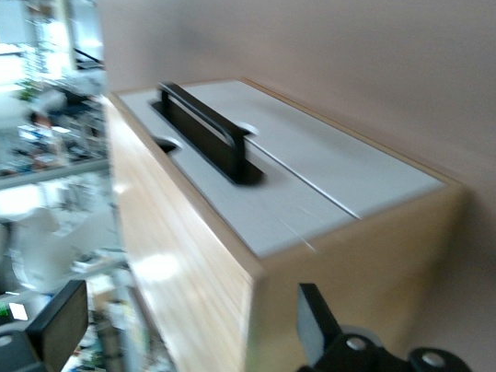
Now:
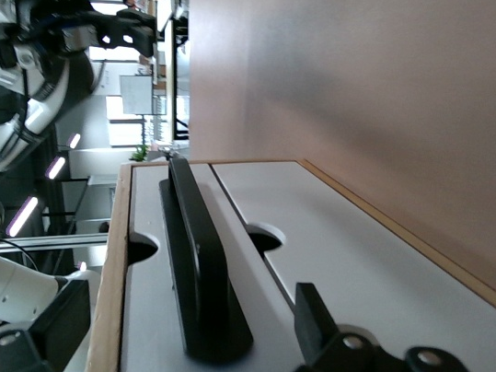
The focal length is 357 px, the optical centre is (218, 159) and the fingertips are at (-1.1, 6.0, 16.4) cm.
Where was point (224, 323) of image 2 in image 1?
[246, 169]
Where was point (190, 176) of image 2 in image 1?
[186, 92]
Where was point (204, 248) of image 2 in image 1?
[232, 131]
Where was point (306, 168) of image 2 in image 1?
[246, 83]
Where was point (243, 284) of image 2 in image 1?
[247, 154]
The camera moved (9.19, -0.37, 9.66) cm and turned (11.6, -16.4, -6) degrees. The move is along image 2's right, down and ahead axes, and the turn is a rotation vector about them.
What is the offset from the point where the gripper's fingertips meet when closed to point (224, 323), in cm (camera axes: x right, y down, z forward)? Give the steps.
Match in image 1: (246, 169)
Lens distortion: small
Without the rotation = (246, 169) rotated by (-11.6, 16.4, 6) degrees = (351, 255)
Parallax in x = 351 − 224 = 127 px
Pixels from centre = 351 − 218 = 133 px
Depth = (focal length × move right − pixels from centre × move ahead) / parallax = (357 × 9.19 − 133 × 9.66) / 127 = (3280.83 − 1284.78) / 127 = 1996.05 / 127 = 15.7 cm
Right of the camera = (x − centre x) × depth / focal length = (224 − 218) × 15.7 / 357 = 0.3 cm
Down from the camera = (y − centre y) × depth / focal length = (323 − 159) × 15.7 / 357 = 7.2 cm
From the fingertips = (right, down, depth) − fingertips = (0.3, 7.2, 15.7) − (-1.1, 6.0, 16.4) = (1.4, 1.2, -0.7) cm
Between the fingers? maybe
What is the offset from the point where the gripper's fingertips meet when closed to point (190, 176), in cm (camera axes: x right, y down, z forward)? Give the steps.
Match in image 1: (186, 92)
Lens distortion: small
Without the rotation = (186, 92) rotated by (-11.6, 16.4, 6) degrees = (292, 167)
Parallax in x = 292 − 190 = 102 px
Pixels from centre = 292 − 218 = 74 px
Depth = (focal length × move right − pixels from centre × move ahead) / parallax = (357 × 9.19 − 74 × 9.66) / 102 = (3280.83 − 714.84) / 102 = 2565.99 / 102 = 25.2 cm
Right of the camera = (x − centre x) × depth / focal length = (190 − 218) × 25.2 / 357 = -2.0 cm
Down from the camera = (y − centre y) × depth / focal length = (176 − 159) × 25.2 / 357 = 1.2 cm
From the fingertips = (right, down, depth) − fingertips = (-2.0, 1.2, 25.2) − (-1.1, 6.0, 16.4) = (-0.9, -4.8, 8.8) cm
Between the fingers? no
